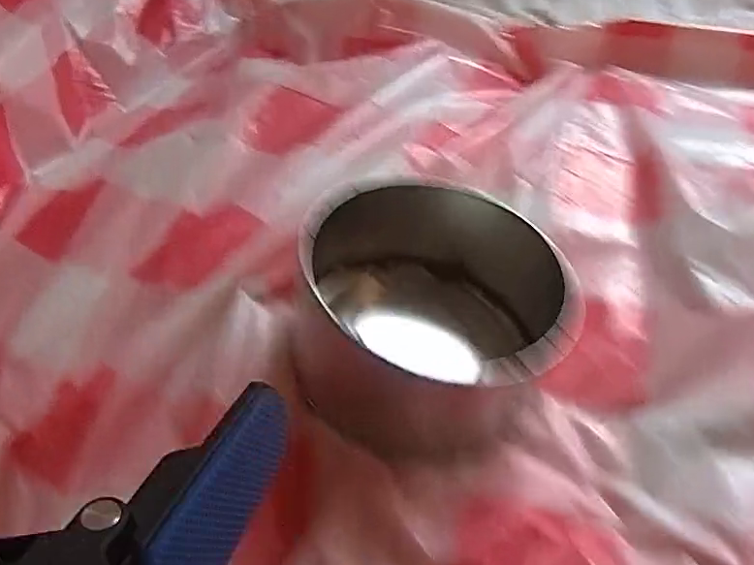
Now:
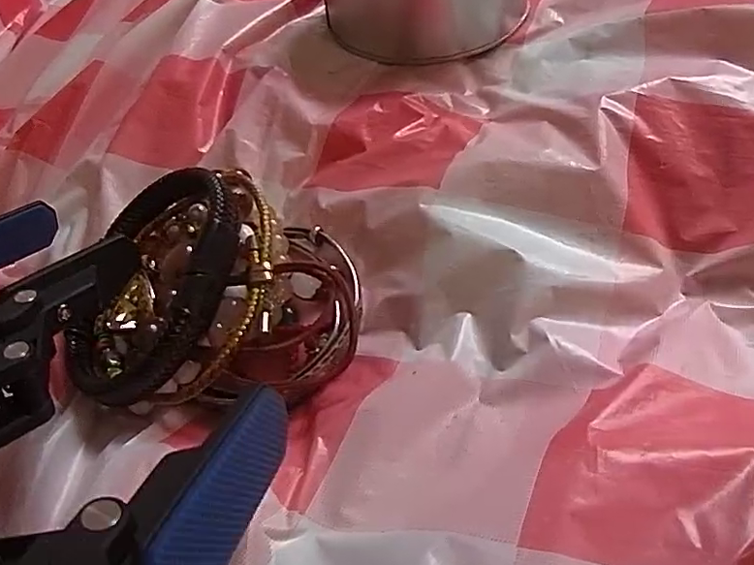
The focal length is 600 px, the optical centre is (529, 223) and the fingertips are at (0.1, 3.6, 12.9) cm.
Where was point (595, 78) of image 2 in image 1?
[737, 496]
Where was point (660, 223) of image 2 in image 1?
out of view
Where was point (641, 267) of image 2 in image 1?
out of view
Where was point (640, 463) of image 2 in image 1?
out of view
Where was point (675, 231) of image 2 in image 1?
out of view
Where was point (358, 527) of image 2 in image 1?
out of view
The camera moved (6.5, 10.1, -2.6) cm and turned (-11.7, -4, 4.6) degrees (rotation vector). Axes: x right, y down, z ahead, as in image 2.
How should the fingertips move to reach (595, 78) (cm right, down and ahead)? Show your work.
Same point in image 1: (737, 496)
Lens distortion: too large to triangulate
Depth ≈ 21.7 cm
Right of the camera ≈ 2.5 cm
Down from the camera ≈ -5.4 cm
From the fingertips = (right, down, depth) - fingertips = (2.5, -5.4, 21.7) - (0.1, 3.6, 12.9) = (2.4, -9.0, 8.8) cm
Is that point where the fingertips would close? no
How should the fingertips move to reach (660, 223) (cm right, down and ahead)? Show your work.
Same point in image 1: out of view, so can't triangulate
Depth ≈ 18.0 cm
Right of the camera = (x - centre x) * depth / focal length = (660 - 529) * 18.0 / 600 = 3.9 cm
Down from the camera = (y - centre y) * depth / focal length = (223 - 223) * 18.0 / 600 = 0.0 cm
From the fingertips = (right, down, depth) - fingertips = (3.9, 0.0, 18.0) - (0.1, 3.6, 12.9) = (3.8, -3.6, 5.1) cm
Is that point where the fingertips would close? no
